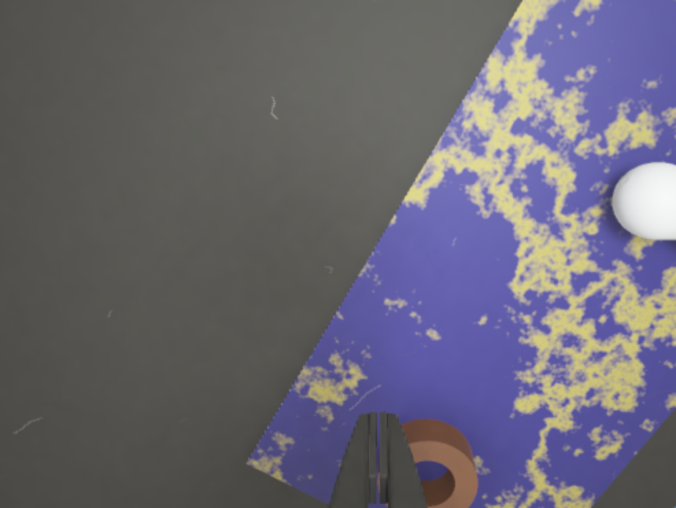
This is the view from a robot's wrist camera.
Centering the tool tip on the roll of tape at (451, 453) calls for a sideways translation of 4 cm right.
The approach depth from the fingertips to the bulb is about 9 cm.
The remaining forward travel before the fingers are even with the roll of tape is 10 cm.
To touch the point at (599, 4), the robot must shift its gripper 11 cm right, 13 cm up and 13 cm forward.
